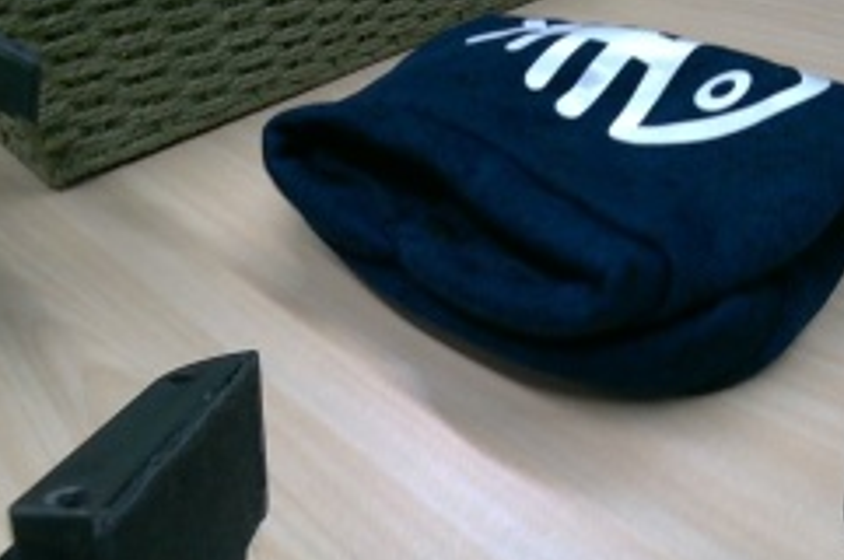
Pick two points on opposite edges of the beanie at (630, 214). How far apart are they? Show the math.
Actual span: about 19.9 cm
Endpoints: (274, 117), (841, 272)
Span in pixels = sqrt((841 - 274)^2 + (272 - 117)^2) = 588 px
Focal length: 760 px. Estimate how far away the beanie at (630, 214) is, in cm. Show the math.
Depth = focal length * actual span / span in pixels = 760 * 19.9 / 588 = 25.7 cm
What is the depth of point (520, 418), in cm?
22.4
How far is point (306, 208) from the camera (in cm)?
25.8
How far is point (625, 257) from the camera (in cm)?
19.8
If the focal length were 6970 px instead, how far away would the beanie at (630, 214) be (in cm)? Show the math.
Depth = focal length * actual span / span in pixels = 6970 * 19.9 / 588 = 235.9 cm
